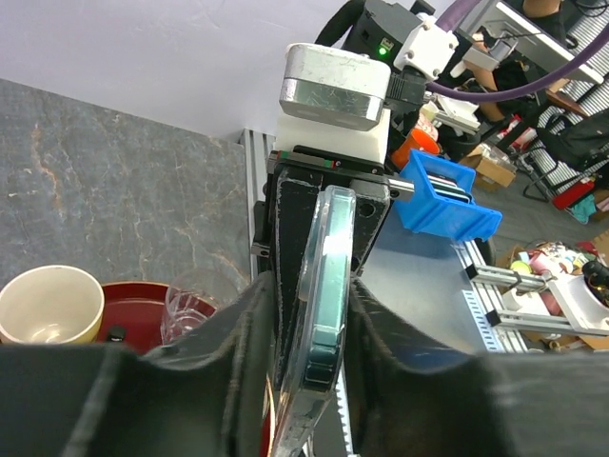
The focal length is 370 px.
How long would a straight line from the surface at (331, 88) to the surface at (108, 284) be? [centimetres] Digits only. 40.5
Given the surface at (65, 274) and the surface at (144, 134), return the one farther from the camera. surface at (144, 134)
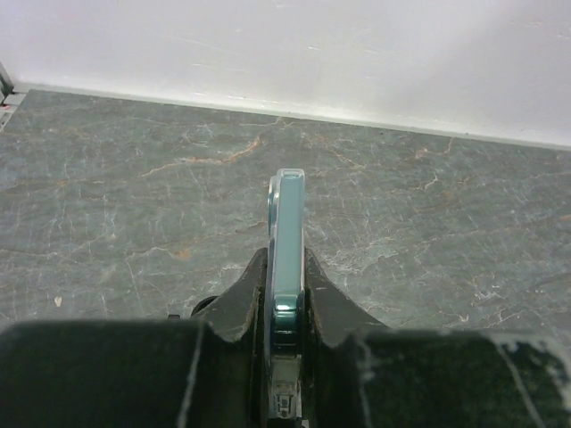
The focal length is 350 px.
How long would a straight line from the surface at (22, 377) to the surface at (119, 210) be? [centimetres] Digits only. 42.5
Given the surface at (166, 305) and the surface at (459, 184), return the one farther from the camera. surface at (459, 184)
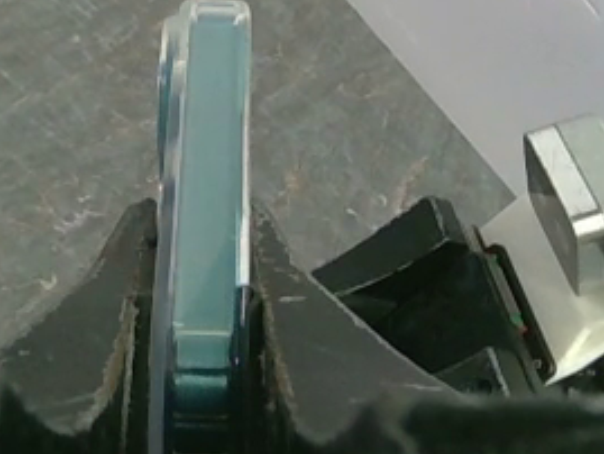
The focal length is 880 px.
How long would a straight line from the surface at (221, 93) to the surface at (187, 225) be? [centimetres] Digits only. 2.2
Given the surface at (405, 185) and the surface at (221, 93), return the one farther from the camera. surface at (405, 185)
